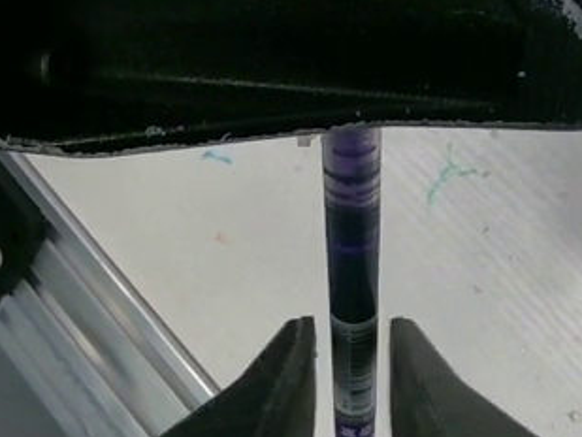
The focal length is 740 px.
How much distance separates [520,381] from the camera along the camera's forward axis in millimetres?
276

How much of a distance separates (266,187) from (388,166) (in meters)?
0.059

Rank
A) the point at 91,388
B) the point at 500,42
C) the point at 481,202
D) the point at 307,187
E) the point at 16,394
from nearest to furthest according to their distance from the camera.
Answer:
the point at 500,42
the point at 481,202
the point at 307,187
the point at 91,388
the point at 16,394

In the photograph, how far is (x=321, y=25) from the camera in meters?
0.090

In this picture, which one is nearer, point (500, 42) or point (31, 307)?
point (500, 42)

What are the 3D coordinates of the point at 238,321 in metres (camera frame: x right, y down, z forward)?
(-0.023, 0.046, 0.342)

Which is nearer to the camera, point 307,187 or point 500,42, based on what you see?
point 500,42

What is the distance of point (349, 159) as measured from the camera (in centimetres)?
10.7

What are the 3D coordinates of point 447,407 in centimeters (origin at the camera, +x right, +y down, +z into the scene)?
(2.0, 2.4, 9.5)

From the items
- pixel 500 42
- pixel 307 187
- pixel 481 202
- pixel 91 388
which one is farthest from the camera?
pixel 91 388

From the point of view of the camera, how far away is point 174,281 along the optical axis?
0.359 m

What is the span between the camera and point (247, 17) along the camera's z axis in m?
0.090

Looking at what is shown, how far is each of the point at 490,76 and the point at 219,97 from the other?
35 millimetres

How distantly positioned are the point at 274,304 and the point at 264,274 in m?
0.014

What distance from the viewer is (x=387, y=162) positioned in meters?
0.295

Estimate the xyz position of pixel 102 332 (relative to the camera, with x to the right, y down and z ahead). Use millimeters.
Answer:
(-94, 57, 383)

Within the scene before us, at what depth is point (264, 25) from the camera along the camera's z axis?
0.091m

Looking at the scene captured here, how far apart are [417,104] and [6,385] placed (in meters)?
0.389

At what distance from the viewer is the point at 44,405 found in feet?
1.348

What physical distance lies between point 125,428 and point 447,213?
0.661 ft

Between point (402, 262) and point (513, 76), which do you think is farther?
point (402, 262)

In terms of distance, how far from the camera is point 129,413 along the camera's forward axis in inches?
14.89

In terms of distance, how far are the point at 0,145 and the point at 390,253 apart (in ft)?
0.713
